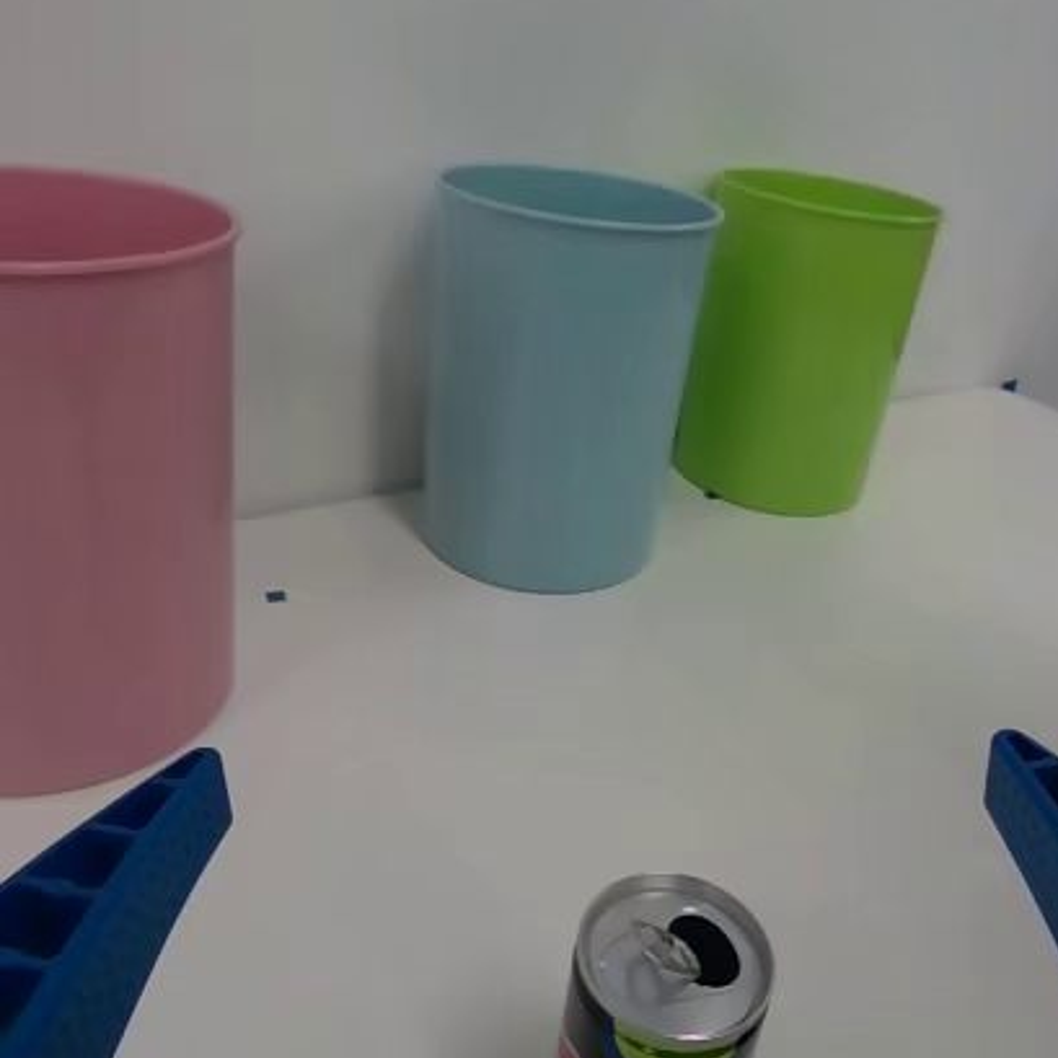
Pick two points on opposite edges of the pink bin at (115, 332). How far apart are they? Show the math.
Real size ≈ 26.3 cm
Edge pixels: (118, 179), (118, 774)
Size in pixels = 774 - 179 = 595 px
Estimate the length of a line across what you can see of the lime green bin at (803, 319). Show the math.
Real size ≈ 26.1 cm
Edge pixels: (765, 507), (830, 180)
Size in pixels = √((830 - 765)² + (507 - 180)²) = 333 px
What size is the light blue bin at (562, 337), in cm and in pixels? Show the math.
Real size ≈ 26.6 cm
Edge pixels: (503, 586), (586, 173)
Size in pixels = √((586 - 503)² + (586 - 173)²) = 421 px
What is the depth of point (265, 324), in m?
0.60
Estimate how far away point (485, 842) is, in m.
0.43
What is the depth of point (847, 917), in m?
0.41
